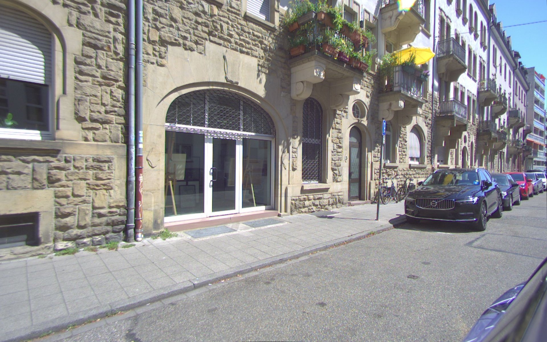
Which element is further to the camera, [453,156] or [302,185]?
[453,156]

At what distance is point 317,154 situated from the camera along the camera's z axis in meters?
9.98

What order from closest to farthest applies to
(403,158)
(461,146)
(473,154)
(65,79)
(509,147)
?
(65,79), (403,158), (461,146), (473,154), (509,147)

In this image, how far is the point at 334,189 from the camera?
10.1 metres

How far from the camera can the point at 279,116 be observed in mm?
8320

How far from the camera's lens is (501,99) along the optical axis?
99.2ft

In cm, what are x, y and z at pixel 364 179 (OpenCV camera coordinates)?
(397, 46, 1189)

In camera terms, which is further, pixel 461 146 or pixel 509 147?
pixel 509 147

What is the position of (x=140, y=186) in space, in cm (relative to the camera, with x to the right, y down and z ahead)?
(-253, 35, 551)

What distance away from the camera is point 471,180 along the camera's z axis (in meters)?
8.29

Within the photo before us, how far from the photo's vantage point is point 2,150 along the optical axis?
4221 millimetres

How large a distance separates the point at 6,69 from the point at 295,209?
702 cm

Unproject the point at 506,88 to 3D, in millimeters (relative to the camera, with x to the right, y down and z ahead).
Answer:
(27746, -8922, 33221)

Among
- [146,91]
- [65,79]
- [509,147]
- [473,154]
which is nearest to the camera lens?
[65,79]

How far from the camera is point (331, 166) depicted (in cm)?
997

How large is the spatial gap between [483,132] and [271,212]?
24914mm

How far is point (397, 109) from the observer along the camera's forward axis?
1351 cm

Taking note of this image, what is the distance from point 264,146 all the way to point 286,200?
1.93 m

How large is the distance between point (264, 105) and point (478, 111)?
2458 cm

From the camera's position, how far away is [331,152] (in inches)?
392

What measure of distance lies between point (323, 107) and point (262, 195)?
12.0 ft

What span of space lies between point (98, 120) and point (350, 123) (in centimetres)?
840

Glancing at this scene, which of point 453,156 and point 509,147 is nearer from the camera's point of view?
point 453,156
